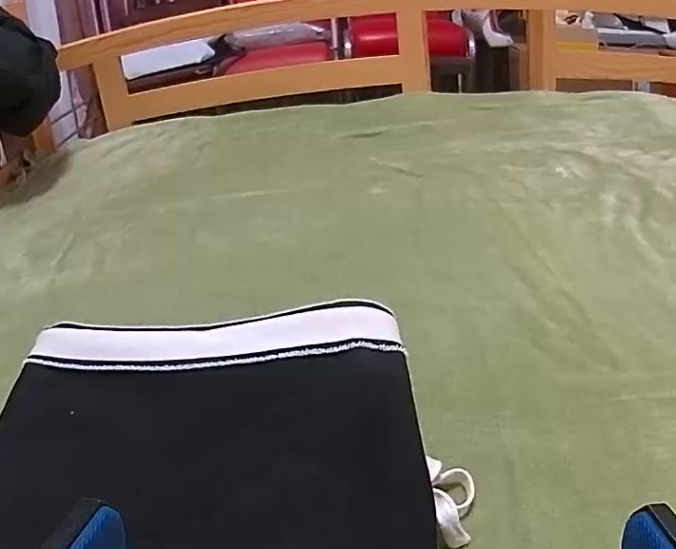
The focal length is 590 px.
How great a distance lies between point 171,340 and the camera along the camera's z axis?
44.3 cm

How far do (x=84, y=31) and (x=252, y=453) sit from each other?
269.0cm

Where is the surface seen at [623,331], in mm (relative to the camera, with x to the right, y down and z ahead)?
(259, 48, 487)

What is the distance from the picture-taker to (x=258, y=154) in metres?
1.000

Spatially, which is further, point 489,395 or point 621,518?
point 489,395

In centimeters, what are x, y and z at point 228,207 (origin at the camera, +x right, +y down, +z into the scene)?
(-15.6, -9.7, 83.0)

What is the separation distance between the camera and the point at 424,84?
3.923 ft

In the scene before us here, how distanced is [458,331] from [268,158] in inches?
22.73

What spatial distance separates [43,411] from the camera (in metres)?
0.404

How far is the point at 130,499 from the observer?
324 millimetres

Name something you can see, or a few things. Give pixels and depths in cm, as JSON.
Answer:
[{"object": "white drawstring", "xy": [451, 499], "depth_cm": 32.4}]

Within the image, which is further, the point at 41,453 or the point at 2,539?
the point at 41,453

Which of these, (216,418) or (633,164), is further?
(633,164)

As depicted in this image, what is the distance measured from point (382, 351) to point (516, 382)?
13.3 cm

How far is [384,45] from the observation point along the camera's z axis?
6.164 feet

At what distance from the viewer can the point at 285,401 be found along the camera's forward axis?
1.220ft

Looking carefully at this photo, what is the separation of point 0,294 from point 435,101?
87.1cm

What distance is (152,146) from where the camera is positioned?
1133 millimetres
